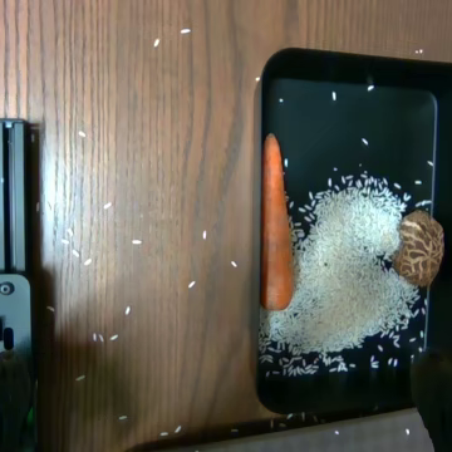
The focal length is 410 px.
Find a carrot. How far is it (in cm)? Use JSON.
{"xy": [278, 269], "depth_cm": 30.9}
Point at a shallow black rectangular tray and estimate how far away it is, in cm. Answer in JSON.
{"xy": [414, 114], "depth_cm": 35.1}
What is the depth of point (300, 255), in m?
0.337
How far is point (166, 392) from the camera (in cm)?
32.8
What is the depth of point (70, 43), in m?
0.292
